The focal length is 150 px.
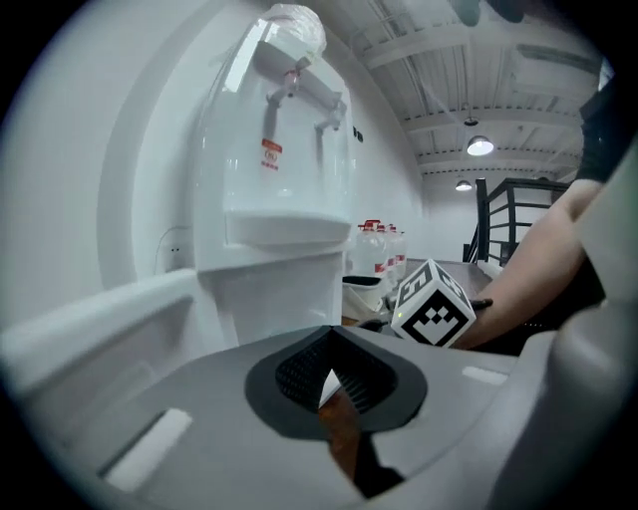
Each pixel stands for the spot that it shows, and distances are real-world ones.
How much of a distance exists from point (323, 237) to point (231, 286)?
149mm

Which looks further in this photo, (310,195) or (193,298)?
(310,195)

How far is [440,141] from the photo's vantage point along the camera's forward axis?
299.1cm

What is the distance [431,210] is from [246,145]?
6185mm

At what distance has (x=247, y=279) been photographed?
197 millimetres

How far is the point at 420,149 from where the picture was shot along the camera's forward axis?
359.1cm

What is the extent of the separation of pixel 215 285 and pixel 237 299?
0.150 feet

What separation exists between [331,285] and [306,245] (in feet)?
0.584

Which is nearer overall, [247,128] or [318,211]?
[247,128]

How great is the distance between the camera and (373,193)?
1.475 m

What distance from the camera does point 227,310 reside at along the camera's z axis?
17.5 cm

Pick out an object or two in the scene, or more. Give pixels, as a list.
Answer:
- door (89, 320)

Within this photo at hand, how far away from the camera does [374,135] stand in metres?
1.481

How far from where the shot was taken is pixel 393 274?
1.213m

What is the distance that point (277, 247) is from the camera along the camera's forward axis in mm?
180

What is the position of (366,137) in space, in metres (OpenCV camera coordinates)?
(0.468, -1.215, 1.326)

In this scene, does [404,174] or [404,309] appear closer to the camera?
[404,309]

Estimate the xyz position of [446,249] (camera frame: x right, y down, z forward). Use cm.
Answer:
(428.7, -10.7, 433.1)
